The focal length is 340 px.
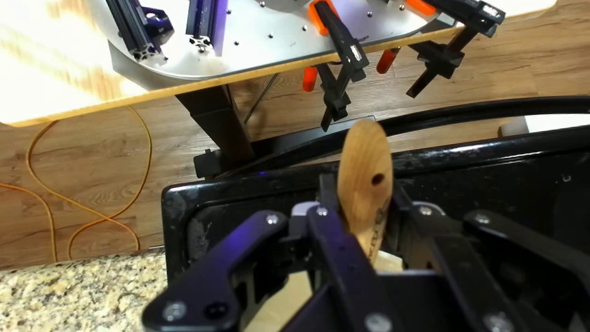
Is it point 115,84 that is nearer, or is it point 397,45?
point 115,84

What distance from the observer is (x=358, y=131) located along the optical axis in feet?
0.462

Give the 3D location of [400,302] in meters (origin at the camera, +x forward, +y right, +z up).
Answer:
(0.085, 0.026, -0.034)

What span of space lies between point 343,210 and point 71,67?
14.90 inches

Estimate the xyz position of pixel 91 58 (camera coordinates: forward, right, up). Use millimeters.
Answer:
(380, -231, 121)

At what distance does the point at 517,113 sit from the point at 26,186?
1.474 metres

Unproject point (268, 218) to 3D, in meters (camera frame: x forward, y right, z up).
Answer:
(0.121, -0.010, -0.018)

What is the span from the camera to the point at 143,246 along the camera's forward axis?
1.191 metres

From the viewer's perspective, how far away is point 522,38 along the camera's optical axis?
1.369 meters

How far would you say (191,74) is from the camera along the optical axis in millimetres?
376

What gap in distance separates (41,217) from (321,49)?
1.270 m

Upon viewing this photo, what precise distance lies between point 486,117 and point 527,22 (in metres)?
1.274

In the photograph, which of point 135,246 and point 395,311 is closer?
point 395,311

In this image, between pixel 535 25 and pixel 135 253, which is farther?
pixel 535 25

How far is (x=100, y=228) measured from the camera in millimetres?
1197

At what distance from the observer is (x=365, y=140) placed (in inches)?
5.49

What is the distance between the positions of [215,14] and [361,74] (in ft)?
0.581

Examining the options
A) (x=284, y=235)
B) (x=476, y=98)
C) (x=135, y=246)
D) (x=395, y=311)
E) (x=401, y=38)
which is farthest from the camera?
(x=476, y=98)

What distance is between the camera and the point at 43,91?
0.373 meters

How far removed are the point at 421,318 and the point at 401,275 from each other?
16mm

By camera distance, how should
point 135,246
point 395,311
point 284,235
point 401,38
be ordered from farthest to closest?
point 135,246 > point 401,38 > point 284,235 > point 395,311

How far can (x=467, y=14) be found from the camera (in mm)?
379

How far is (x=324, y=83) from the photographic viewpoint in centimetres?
47.9
